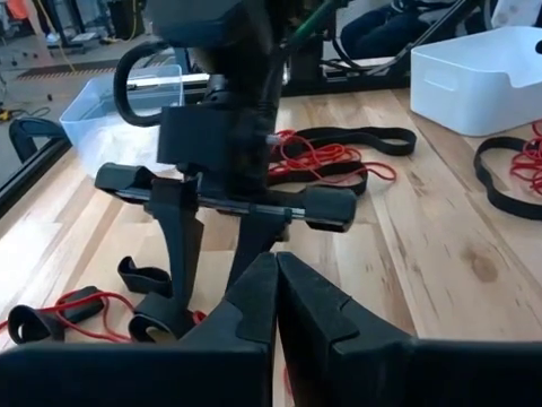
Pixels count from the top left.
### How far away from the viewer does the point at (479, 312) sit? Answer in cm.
25.8

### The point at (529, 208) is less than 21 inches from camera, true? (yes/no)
Yes.

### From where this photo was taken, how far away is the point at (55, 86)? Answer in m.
3.814

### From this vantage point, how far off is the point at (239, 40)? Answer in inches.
8.1

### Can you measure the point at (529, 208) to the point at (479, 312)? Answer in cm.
12.9

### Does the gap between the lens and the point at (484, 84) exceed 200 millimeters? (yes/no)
Yes.

